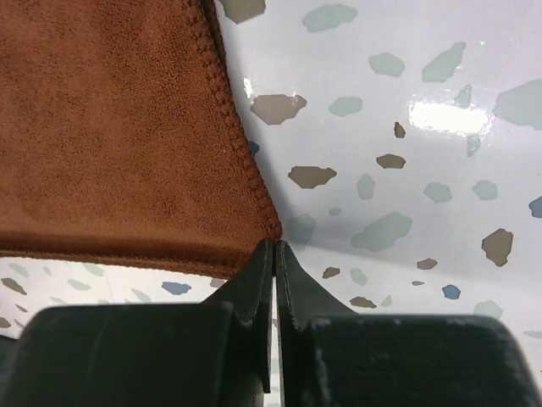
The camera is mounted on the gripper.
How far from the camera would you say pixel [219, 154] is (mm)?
Approx. 135 mm.
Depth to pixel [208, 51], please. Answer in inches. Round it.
Approx. 5 in.
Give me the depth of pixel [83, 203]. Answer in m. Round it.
Approx. 0.17 m.
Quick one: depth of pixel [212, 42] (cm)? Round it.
Approx. 11 cm.
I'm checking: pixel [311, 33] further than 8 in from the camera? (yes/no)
No.
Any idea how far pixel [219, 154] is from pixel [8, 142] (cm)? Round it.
Approx. 11 cm.
